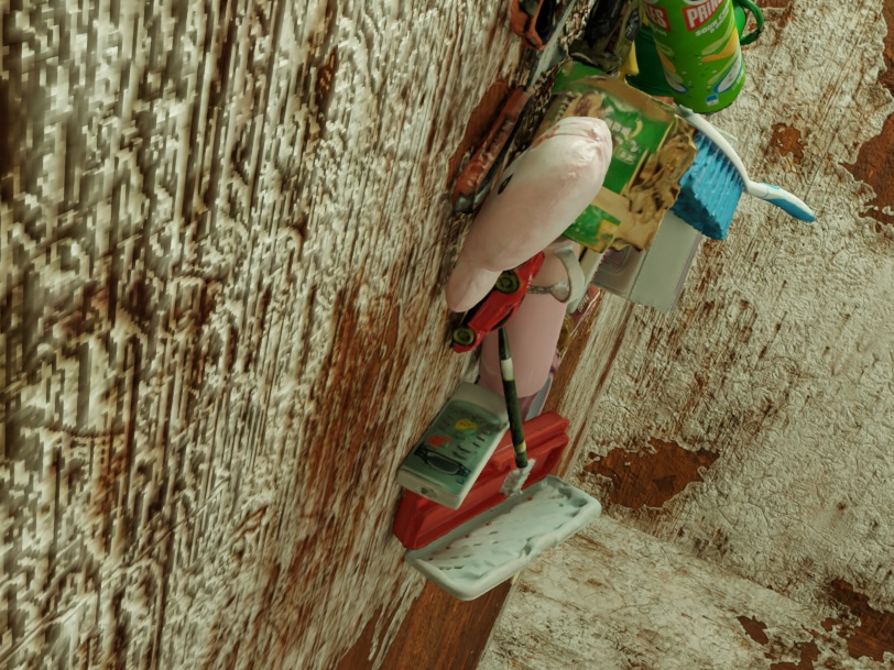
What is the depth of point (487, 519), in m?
0.851
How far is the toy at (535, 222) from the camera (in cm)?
65.8
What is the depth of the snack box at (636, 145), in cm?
76.2
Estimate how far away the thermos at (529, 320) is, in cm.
84.4
